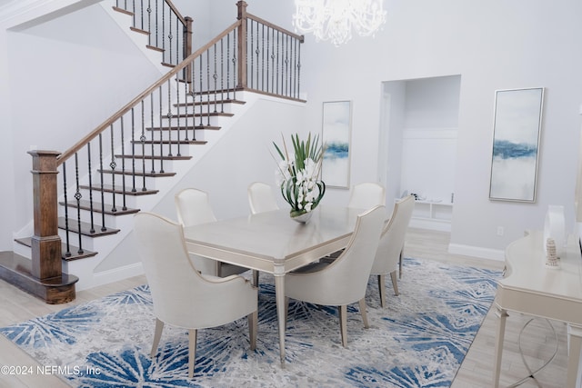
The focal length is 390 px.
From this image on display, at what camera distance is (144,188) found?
4.19 metres

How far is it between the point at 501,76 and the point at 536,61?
1.24 ft

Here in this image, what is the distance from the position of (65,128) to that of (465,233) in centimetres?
520

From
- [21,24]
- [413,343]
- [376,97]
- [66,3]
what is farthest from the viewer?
[376,97]

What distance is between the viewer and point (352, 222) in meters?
3.38

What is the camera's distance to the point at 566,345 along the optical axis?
269cm

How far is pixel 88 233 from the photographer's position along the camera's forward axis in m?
3.72

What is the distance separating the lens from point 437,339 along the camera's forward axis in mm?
2773

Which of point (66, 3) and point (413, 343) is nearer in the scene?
point (413, 343)

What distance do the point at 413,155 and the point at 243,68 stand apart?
3573mm

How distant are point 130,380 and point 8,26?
12.6ft

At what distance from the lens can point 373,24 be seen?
3.47 meters

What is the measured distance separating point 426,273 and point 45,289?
3.68m

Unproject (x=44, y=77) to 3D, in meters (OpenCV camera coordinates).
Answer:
(-2.84, -1.34, 4.47)

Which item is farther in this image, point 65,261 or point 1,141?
point 1,141

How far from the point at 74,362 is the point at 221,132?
10.3 ft

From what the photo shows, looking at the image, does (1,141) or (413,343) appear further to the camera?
(1,141)

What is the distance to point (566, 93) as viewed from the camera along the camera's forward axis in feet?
14.1

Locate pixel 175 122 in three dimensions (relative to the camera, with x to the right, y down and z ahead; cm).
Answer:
(-165, -102, 553)

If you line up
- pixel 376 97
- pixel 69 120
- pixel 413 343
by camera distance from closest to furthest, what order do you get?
pixel 413 343 → pixel 69 120 → pixel 376 97

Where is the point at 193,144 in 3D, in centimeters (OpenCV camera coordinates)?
(-115, -58, 459)

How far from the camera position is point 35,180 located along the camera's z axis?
3365mm

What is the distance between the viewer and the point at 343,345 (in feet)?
8.63
